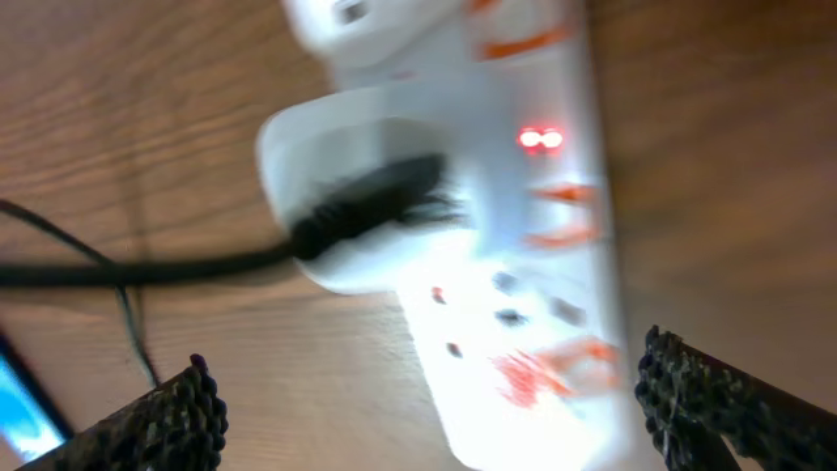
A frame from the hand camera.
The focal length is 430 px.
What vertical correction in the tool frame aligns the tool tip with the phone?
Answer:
7.4 in down.
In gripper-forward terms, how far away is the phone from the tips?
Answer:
5.8 in ahead.
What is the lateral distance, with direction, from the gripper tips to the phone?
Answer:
11.0 in to the left, more or less.
